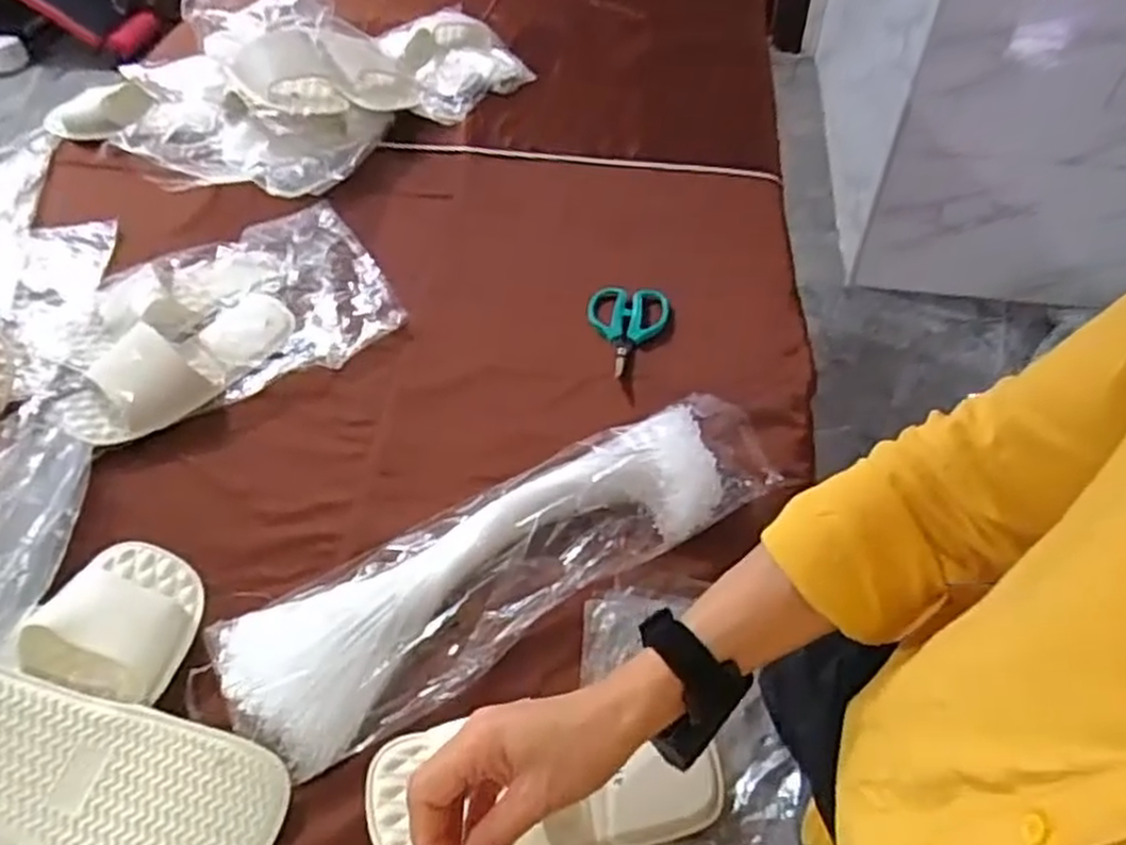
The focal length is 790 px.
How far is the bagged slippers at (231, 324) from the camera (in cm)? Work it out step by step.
Edge pixels: (57, 404), (391, 287)
True span ~ 37.9 cm
Span in pixels = sqrt((391 - 57)**2 + (404 - 287)**2) = 354 px
Depth = focal length * true span / span in pixels = 790 * 37.9 / 354 = 84.6 cm
